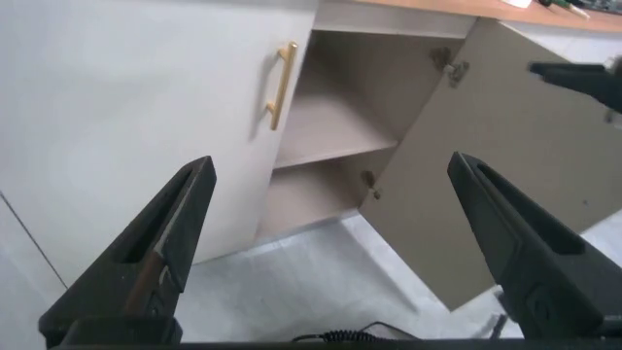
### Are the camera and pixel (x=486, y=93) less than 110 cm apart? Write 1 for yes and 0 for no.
1

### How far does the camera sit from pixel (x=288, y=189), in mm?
Approx. 997 mm.

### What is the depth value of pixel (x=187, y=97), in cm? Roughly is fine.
Approx. 42 cm.

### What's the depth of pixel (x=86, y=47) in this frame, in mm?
Approx. 319 mm.

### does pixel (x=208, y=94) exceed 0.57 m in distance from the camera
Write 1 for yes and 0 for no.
0

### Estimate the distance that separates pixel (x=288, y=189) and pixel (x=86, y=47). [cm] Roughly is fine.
Approx. 72 cm.

